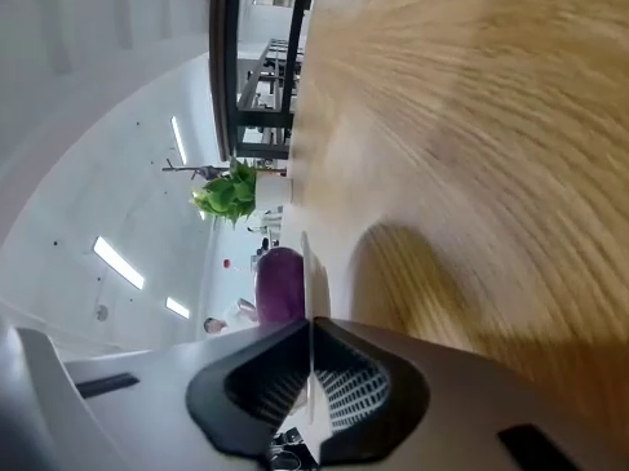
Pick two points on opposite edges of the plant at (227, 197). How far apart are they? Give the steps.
Physical size ~ 15.5 cm
Opposite edges: (207, 213), (256, 175)
Apparent size = sqrt((256 - 207)**2 + (213 - 175)**2) = 62 px
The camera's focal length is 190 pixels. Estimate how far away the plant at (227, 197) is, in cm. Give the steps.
Distance = focal length * physical size / apparent size = 190 * 15.5 / 62 = 47.5 cm
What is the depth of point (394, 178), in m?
0.11
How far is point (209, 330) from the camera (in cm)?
230.4
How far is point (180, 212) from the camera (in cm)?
530.9
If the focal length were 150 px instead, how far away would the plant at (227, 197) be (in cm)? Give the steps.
Distance = focal length * physical size / apparent size = 150 * 15.5 / 62 = 37.5 cm
